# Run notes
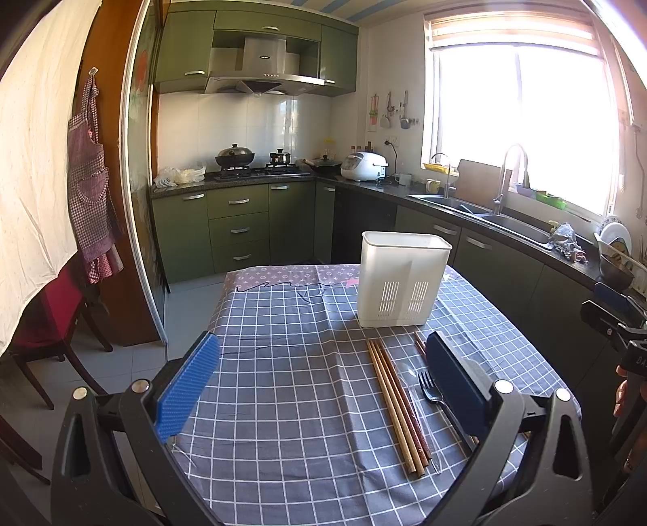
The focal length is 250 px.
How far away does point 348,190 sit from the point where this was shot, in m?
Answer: 1.566
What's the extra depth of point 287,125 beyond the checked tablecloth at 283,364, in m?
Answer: 1.747
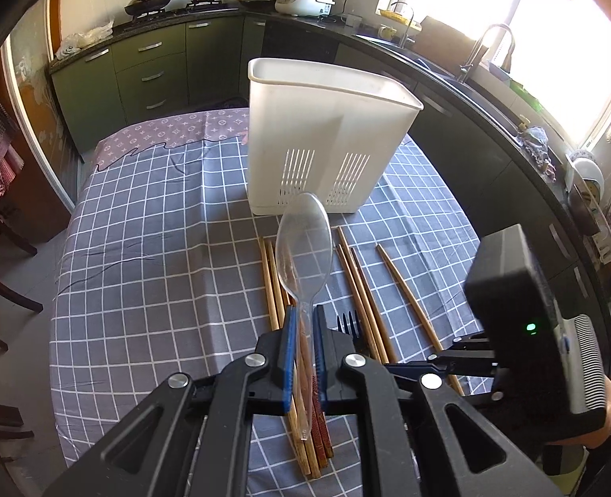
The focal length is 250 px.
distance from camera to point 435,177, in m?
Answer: 0.382
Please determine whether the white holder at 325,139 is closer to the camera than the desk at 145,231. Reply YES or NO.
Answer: YES
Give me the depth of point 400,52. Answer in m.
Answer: 0.866
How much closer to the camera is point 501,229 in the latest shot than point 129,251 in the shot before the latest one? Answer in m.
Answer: 0.305
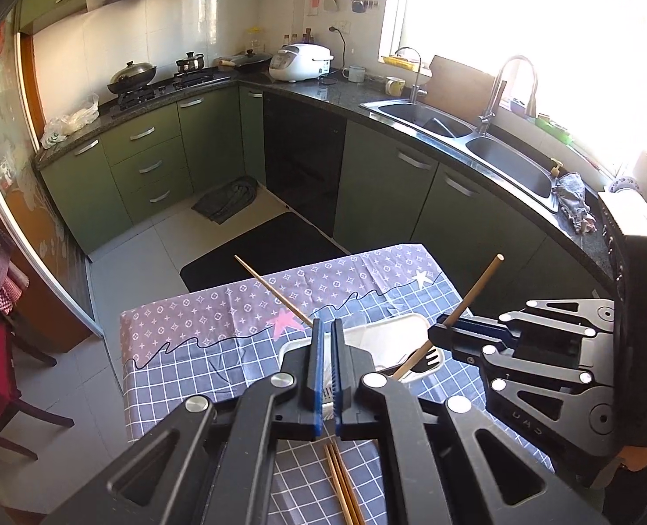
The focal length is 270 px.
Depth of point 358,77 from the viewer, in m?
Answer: 1.242
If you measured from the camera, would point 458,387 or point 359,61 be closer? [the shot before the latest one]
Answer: point 458,387
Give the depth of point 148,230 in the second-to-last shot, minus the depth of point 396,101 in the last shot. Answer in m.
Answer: -0.798
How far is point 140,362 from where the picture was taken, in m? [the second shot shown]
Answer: 0.165
